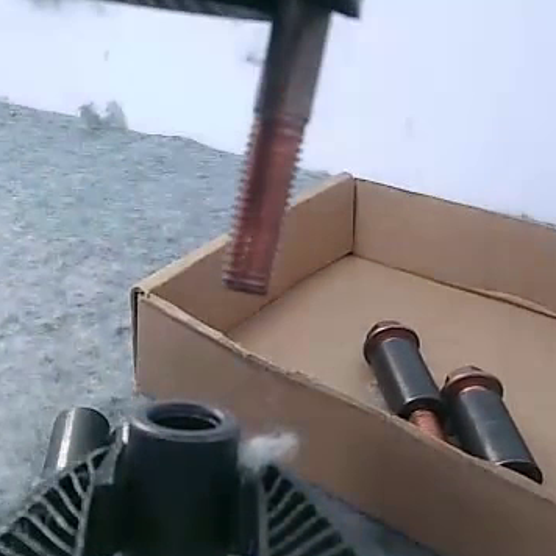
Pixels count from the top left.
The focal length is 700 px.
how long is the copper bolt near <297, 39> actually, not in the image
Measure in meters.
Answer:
About 0.045 m.
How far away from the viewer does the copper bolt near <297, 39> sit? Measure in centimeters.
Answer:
About 11.0 cm.
